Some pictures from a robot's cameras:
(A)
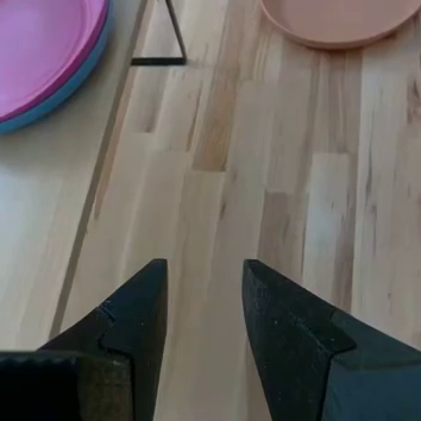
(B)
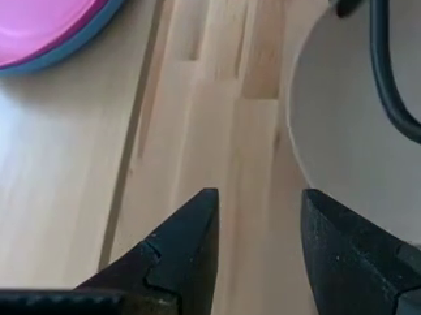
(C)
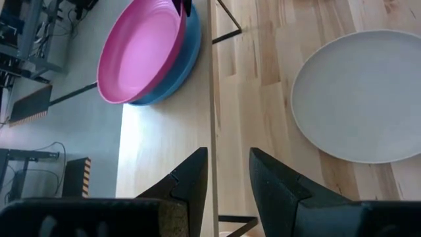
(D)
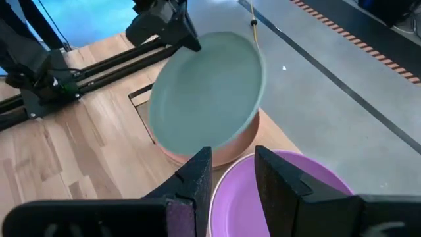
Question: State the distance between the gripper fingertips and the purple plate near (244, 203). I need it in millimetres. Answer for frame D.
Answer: 211 mm

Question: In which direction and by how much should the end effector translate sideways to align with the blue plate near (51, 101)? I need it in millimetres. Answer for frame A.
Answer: left: 102 mm

